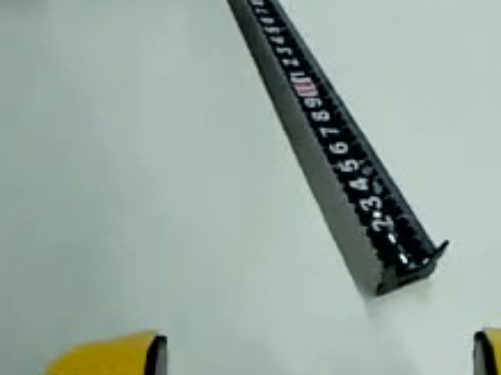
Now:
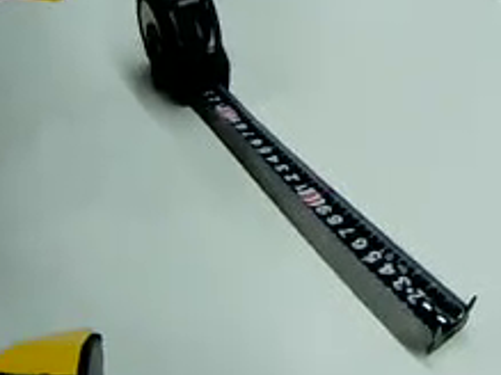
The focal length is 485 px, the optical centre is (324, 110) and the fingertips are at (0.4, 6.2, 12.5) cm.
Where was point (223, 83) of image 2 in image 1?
out of view
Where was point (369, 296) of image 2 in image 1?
[330, 208]
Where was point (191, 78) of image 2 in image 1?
out of view
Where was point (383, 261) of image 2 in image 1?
[358, 174]
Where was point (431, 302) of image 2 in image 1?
[397, 235]
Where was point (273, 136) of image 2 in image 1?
[287, 17]
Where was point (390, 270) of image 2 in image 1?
[362, 186]
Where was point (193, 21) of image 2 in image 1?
out of view
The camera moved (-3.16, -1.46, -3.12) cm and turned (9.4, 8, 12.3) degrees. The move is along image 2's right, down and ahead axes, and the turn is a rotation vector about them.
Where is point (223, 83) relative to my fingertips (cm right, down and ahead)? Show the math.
Match in image 1: out of view, so can't triangulate
Estimated depth ≈ 34.3 cm
Right of the camera ≈ -7.3 cm
Down from the camera ≈ -1.9 cm
From the fingertips = (right, down, depth) - fingertips = (-7.3, -1.9, 34.3) - (0.4, 6.2, 12.5) = (-7.7, -8.1, 21.8) cm
Would closing now pinch that exact spot? no
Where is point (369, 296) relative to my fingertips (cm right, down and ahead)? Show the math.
Match in image 1: (330, 208)
Lens distortion: large, but it has little effect on this depth
With the camera's turn undone = (330, 208) rotated by (-9.4, -8, -12.3) degrees = (292, 298)
Shift in x = 292 - 369 = -77 px
Pixels from centre = 292 - 324 = -32 px
Depth = (focal length * move right - pixels from centre * move ahead) / shift = (485 * (-3.16) - (-32) * (-3.12)) / (-77) = (-1532.6 - 99.84) / (-77) = -1632.44 / (-77) = 21.2 cm
Right of the camera ≈ 2.1 cm
Down from the camera ≈ 8.6 cm
From the fingertips = (right, down, depth) - fingertips = (2.1, 8.6, 21.2) - (0.4, 6.2, 12.5) = (1.7, 2.4, 8.7) cm
Would closing now pinch that exact spot? no
